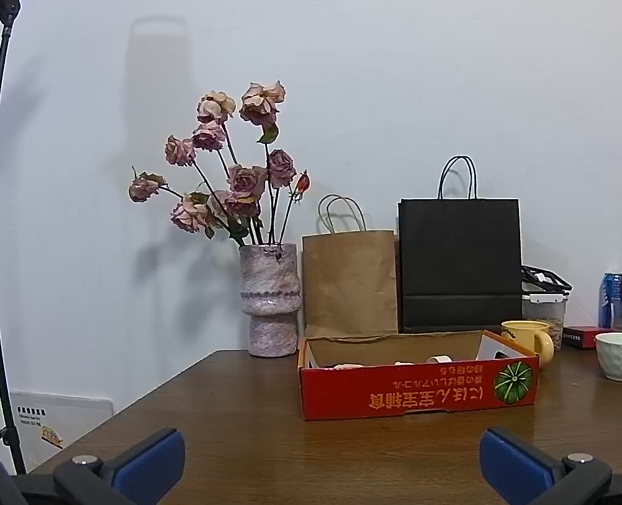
Of the pair point (x=440, y=493) and point (x=31, y=16), the one farther out is point (x=31, y=16).
The depth of point (x=107, y=198) is 1.144 m.
Point (x=570, y=159) lies at roughly 0.964 m from the camera.
The camera depth at point (x=614, y=78) is 0.940 m.
Looking through the camera, point (x=224, y=260) is about 1.093 m away.
The Euclidean distance from point (x=224, y=260) to point (x=31, y=16) measures 1.125 m.
